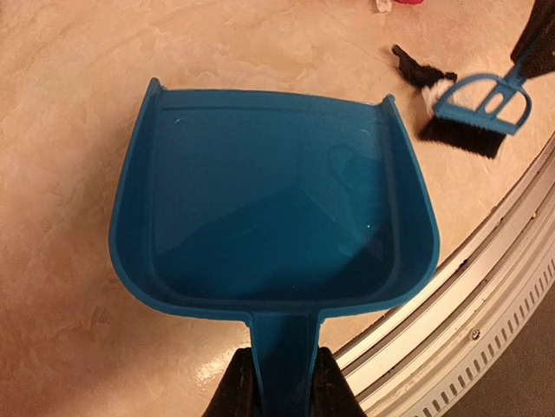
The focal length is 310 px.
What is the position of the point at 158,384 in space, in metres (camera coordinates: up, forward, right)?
(-0.128, 0.188, -0.088)

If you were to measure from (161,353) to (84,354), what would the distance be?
0.065 m

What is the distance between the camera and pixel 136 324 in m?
0.191

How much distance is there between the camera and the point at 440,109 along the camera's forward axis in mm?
206

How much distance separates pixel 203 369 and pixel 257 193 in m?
0.146

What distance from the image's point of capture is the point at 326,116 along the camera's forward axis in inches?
5.53

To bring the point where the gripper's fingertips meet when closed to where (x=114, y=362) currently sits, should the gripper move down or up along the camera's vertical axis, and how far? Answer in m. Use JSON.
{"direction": "down", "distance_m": 0.063}

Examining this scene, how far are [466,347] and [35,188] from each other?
1.274 ft

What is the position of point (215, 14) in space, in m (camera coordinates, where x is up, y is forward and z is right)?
(0.165, 0.221, -0.053)

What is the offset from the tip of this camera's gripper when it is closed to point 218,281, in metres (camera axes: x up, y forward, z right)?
(0.024, 0.015, -0.023)

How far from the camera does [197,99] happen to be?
137 mm

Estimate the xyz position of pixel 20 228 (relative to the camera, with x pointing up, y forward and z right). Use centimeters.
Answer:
(-1.6, 18.3, -20.5)

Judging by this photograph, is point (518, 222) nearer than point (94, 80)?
No

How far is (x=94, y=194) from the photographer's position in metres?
0.195

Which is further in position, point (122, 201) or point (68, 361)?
point (68, 361)

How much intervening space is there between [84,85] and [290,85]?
0.169 meters

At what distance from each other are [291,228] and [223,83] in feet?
0.484

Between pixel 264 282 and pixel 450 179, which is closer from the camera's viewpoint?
pixel 264 282

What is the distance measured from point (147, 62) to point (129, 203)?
0.166 metres

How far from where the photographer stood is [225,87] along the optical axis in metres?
0.216

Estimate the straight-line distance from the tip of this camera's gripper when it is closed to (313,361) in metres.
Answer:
0.019

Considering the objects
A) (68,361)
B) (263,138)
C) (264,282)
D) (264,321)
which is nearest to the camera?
(264,321)

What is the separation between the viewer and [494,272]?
0.233 meters

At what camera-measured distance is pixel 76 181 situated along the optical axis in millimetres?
194

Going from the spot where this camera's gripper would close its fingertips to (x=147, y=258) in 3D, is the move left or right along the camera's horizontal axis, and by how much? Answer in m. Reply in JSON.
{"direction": "left", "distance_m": 0.050}

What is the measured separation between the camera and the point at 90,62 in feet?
0.665

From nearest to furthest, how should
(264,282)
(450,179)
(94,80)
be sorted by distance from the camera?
(264,282) → (94,80) → (450,179)
